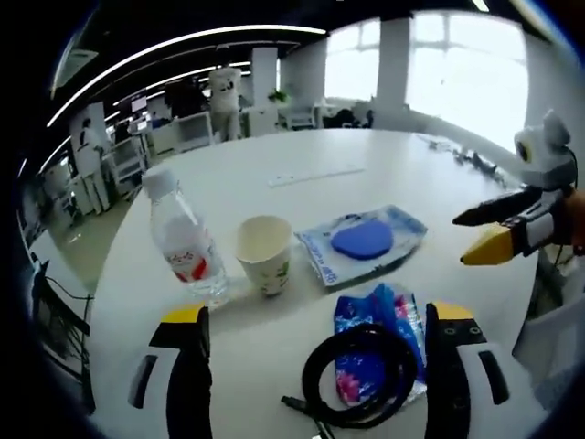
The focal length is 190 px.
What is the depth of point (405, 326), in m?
0.190
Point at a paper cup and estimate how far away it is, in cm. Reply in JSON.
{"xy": [262, 251], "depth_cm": 22.1}
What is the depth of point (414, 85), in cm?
186.3
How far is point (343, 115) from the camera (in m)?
2.341
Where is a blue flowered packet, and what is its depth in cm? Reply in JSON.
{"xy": [335, 269], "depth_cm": 25.8}
